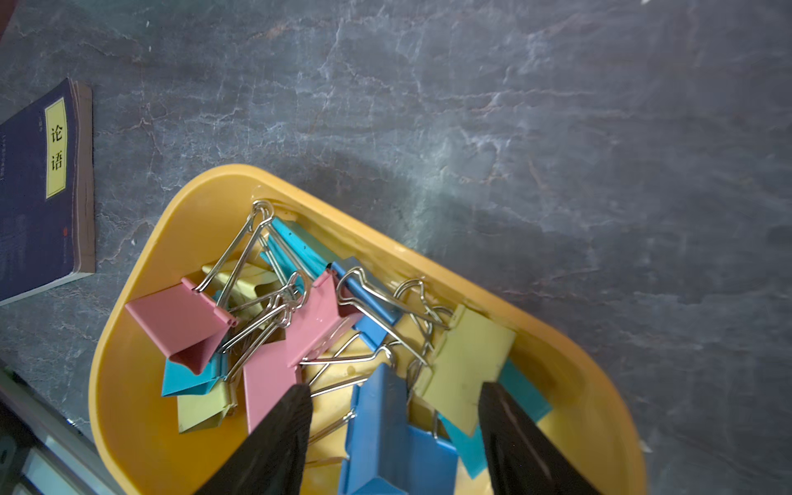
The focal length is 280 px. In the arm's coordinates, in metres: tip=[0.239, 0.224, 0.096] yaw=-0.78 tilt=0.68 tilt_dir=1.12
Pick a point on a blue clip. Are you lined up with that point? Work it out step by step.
Blue clip: pixel (526, 396)
Where the gripper would land if lowered vertically: (423, 358)
Error right in the image ~ 0.054 m
Error up in the image ~ -0.012 m
Image right, in the arm's axes = (cos(yaw), sin(yaw)) = (cos(-0.78), sin(-0.78)) = (0.711, -0.703)
Image up, in the arm's axes = (-sin(yaw), cos(yaw)) = (0.703, 0.711)
Move = error right * image right + error up * image up = 0.054 * (0.711, -0.703) + (-0.012) * (0.703, 0.711) = (0.030, -0.046) m
New position = tip + move = (0.239, 0.224) + (0.030, -0.046) = (0.269, 0.178) m
Length of the move = sqrt(0.030**2 + (-0.046)**2) = 0.055 m
Lined up (within 0.02 m)? 0.055 >= 0.02, so no
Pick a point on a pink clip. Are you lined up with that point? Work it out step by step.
Pink clip: pixel (180, 317)
Where the gripper would land if lowered vertically: (423, 358)
Error right in the image ~ -0.130 m
Error up in the image ~ 0.022 m
Image right, in the arm's axes = (cos(yaw), sin(yaw)) = (cos(-0.78), sin(-0.78)) = (0.711, -0.703)
Image up, in the arm's axes = (-sin(yaw), cos(yaw)) = (0.703, 0.711)
Move = error right * image right + error up * image up = -0.130 * (0.711, -0.703) + 0.022 * (0.703, 0.711) = (-0.077, 0.107) m
New position = tip + move = (0.239, 0.224) + (-0.077, 0.107) = (0.162, 0.331) m
Length of the move = sqrt((-0.077)**2 + 0.107**2) = 0.132 m
Lined up (within 0.02 m)? 0.132 >= 0.02, so no
